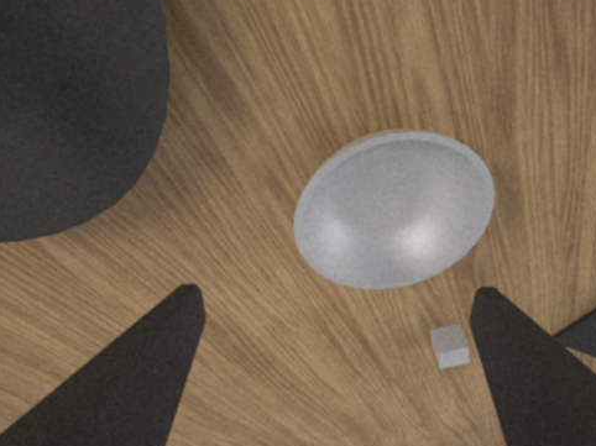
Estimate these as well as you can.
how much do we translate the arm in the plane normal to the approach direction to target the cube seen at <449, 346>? The lateral and vertical move bringing the gripper in line with the cube seen at <449, 346> is 7.1cm to the right and 11.2cm down.
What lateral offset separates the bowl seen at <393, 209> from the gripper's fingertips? Lining my fingers up with the bowl seen at <393, 209> takes a sideways move of 2.6cm to the right.
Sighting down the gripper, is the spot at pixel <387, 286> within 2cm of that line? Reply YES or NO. NO
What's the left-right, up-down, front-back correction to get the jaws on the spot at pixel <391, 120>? For the tool tip to get to the spot at pixel <391, 120>, move it 2.1cm to the right, 3.5cm up and 7.6cm forward.
